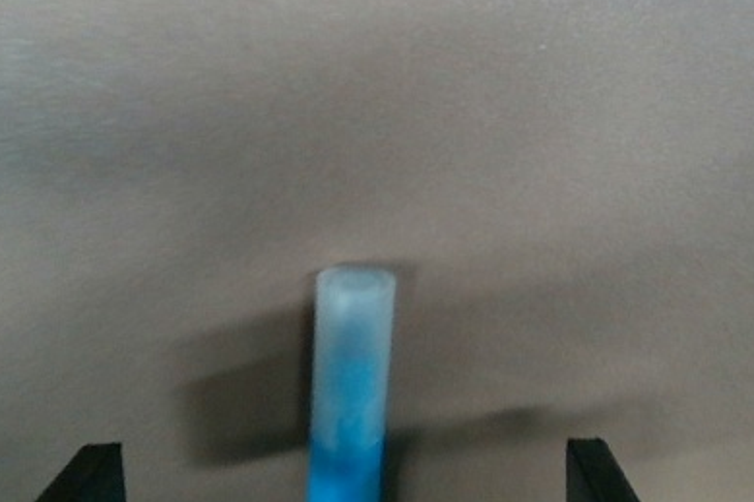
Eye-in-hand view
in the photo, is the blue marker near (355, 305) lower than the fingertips No.
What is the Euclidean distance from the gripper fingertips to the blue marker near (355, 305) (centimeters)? About 3.9 cm from the blue marker near (355, 305).
